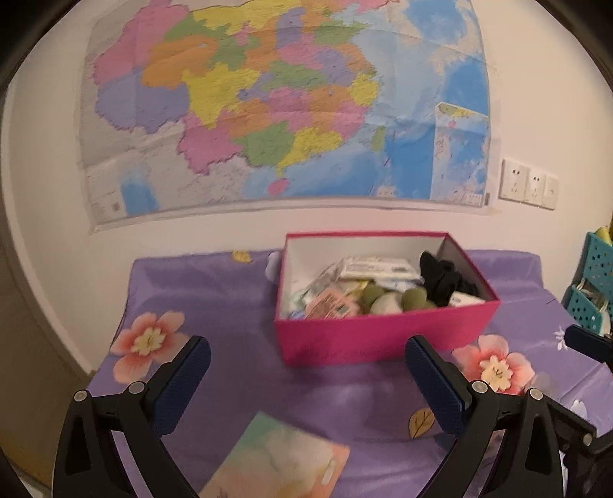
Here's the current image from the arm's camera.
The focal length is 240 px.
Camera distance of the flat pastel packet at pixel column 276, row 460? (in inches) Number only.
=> 5.5
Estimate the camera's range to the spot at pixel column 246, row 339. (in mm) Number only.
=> 331
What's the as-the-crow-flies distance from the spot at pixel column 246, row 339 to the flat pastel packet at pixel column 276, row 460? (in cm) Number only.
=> 20.7
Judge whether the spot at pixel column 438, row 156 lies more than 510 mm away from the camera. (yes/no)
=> no
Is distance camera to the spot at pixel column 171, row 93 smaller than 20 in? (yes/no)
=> yes
